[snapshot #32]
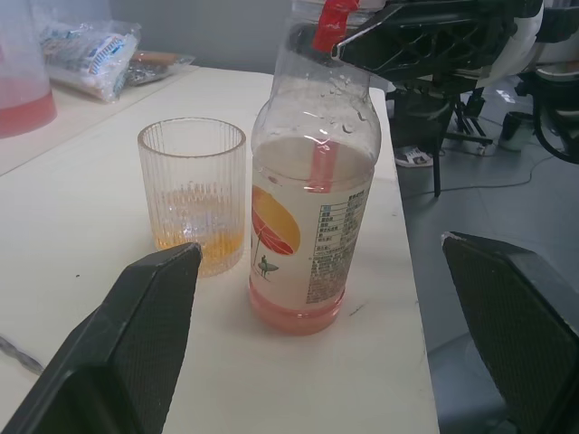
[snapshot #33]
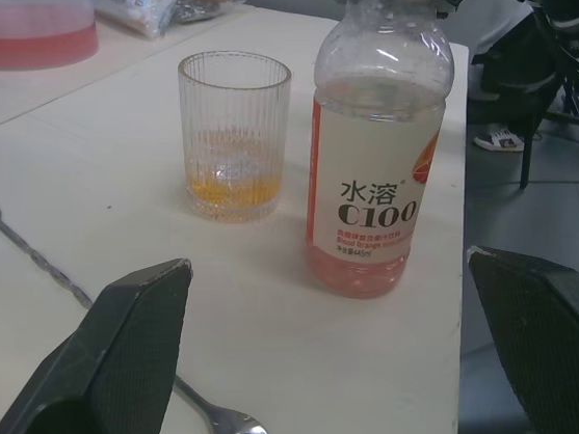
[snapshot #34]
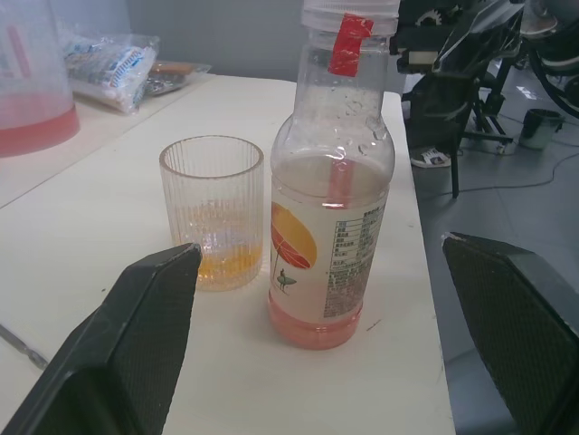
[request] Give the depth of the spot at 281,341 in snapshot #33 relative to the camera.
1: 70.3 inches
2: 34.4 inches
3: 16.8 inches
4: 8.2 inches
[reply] 4: 8.2 inches
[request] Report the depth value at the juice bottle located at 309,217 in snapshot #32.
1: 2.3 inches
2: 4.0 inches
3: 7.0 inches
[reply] 3: 7.0 inches
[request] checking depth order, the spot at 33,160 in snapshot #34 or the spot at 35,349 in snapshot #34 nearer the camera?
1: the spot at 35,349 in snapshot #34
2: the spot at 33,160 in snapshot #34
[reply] 1: the spot at 35,349 in snapshot #34
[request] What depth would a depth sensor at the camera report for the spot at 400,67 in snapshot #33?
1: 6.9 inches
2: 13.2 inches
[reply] 1: 6.9 inches
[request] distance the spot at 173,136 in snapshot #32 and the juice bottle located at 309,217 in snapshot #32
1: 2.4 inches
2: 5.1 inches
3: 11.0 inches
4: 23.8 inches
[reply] 2: 5.1 inches
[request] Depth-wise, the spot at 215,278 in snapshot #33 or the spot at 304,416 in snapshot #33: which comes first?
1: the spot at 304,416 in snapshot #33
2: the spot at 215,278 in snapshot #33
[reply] 1: the spot at 304,416 in snapshot #33
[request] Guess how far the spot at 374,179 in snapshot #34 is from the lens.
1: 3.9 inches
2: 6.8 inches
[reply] 2: 6.8 inches
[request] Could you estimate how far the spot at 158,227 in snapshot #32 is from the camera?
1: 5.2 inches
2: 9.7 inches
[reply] 2: 9.7 inches
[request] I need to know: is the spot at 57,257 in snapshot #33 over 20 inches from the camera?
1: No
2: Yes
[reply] 1: No
